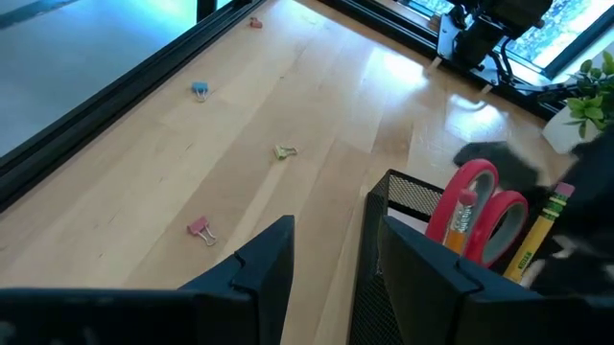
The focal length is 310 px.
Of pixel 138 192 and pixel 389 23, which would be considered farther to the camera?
pixel 389 23

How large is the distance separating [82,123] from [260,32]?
275mm

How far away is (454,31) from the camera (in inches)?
24.77

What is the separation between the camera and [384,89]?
0.464 metres

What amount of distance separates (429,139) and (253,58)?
10.29 inches

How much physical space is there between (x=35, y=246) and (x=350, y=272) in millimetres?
236

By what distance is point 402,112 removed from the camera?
0.445 metres

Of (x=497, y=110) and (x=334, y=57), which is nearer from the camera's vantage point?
(x=334, y=57)

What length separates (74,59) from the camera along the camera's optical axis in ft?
4.672

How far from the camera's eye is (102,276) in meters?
0.213

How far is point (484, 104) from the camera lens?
1.766 feet

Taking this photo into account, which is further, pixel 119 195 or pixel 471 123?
pixel 471 123

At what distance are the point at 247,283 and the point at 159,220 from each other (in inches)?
8.56

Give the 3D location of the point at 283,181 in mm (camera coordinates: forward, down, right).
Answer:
(310, 6, -26)

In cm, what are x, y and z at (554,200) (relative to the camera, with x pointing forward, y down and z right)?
(18.8, 1.5, 15.0)

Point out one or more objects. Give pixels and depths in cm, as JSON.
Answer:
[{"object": "yellow pencil", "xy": [539, 230], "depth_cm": 18.3}]

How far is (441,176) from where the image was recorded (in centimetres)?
39.1

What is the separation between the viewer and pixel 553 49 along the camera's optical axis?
273.7cm
